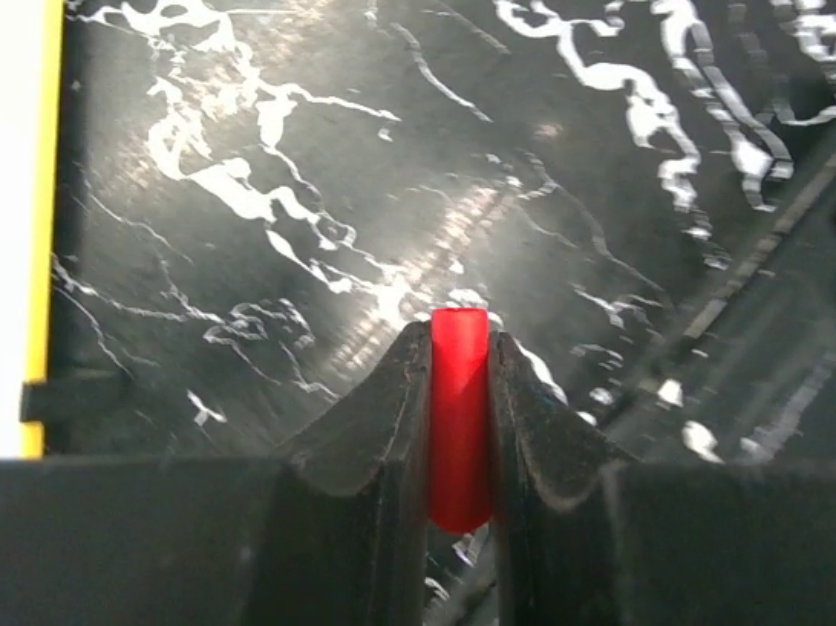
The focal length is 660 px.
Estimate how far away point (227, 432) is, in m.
0.254
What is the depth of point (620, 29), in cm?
29.3
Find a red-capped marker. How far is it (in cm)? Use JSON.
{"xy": [461, 331], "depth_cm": 12.8}
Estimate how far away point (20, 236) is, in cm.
20.1
